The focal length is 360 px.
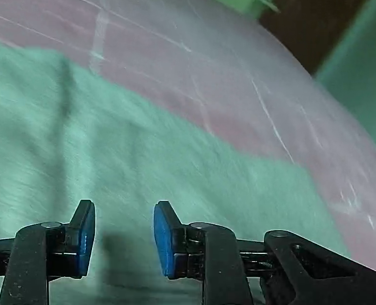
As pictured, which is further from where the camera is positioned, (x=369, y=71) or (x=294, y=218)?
(x=369, y=71)

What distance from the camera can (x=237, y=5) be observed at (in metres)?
1.948

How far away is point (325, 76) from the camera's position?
2.840 m

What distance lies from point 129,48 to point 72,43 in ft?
0.308

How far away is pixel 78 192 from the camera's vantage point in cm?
20.8

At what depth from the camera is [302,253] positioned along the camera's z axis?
0.096m

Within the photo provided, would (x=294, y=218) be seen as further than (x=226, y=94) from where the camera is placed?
No

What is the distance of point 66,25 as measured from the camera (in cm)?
39.2

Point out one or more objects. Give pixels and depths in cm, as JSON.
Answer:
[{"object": "pink bed", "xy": [126, 20], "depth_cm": 51.6}]

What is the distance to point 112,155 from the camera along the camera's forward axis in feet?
0.835

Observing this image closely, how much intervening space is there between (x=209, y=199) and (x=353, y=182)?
0.393m

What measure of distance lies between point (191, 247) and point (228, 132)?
0.315 meters

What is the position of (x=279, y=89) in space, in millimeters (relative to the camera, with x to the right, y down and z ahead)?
(192, -128, 732)

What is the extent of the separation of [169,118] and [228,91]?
208mm

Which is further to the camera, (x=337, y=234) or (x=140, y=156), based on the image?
(x=337, y=234)

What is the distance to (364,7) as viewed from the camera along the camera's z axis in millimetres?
2565

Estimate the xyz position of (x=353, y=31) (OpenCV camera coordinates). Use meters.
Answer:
(1.394, -0.963, 2.655)

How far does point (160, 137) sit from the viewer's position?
0.312 metres
